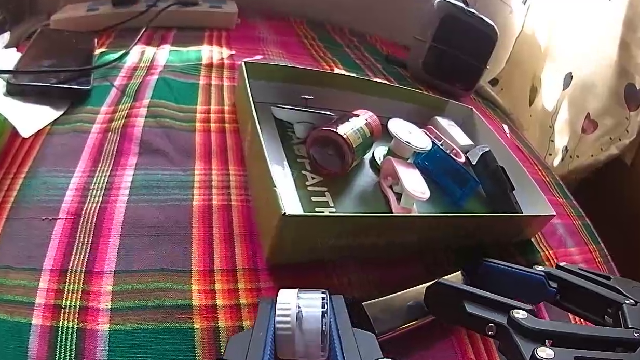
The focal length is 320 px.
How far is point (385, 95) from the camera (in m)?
0.256
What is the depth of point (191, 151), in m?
0.186
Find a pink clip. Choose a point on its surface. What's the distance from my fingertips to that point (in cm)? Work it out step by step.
Where the fingertips would meet: pixel (297, 306), depth ≈ 13.1 cm
Pink clip: pixel (398, 176), depth ≈ 18.7 cm
Ahead = object depth - fingertip depth = 18.7 - 13.1 = 5.6 cm
Right of the fingertips ≈ 6.1 cm
Down from the fingertips ≈ -6.3 cm
Total distance = sqrt(ahead^2 + right^2 + down^2) = sqrt(5.6^2 + 6.1^2 + (-6.3)^2) = 10.4 cm
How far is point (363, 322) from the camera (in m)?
0.137
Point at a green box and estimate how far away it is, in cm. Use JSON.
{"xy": [291, 232], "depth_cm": 13.2}
